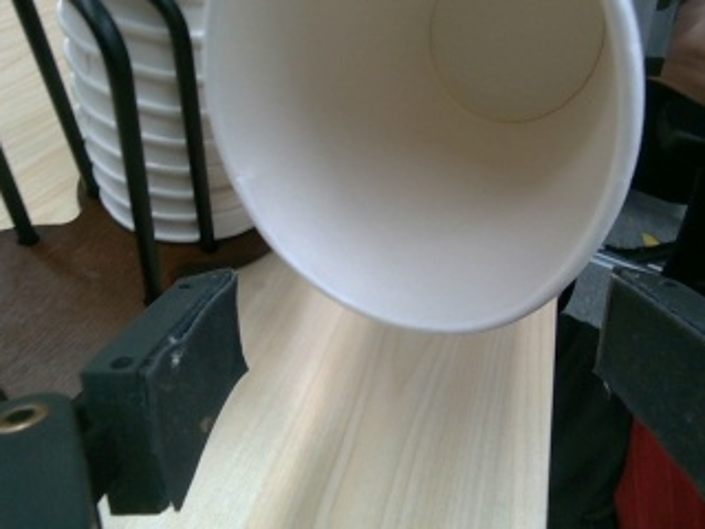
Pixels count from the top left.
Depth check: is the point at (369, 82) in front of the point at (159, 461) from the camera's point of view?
No
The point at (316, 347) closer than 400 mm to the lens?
Yes
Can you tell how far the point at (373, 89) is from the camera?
Around 142 mm
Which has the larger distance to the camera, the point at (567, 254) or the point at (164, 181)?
The point at (164, 181)
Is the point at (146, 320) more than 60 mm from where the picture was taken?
Yes
